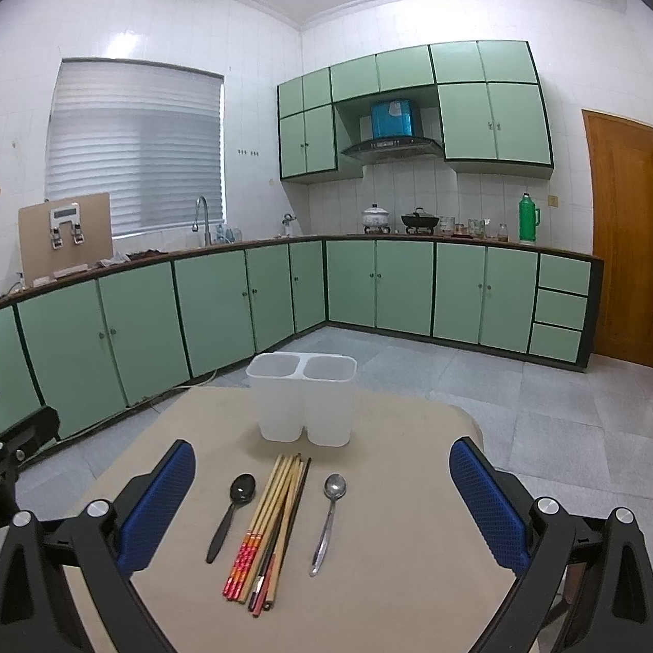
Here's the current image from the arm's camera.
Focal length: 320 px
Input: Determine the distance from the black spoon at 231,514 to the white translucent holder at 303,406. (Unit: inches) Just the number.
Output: 7.4
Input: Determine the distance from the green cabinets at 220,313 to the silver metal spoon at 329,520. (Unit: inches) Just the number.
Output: 65.6
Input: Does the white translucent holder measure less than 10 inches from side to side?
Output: yes
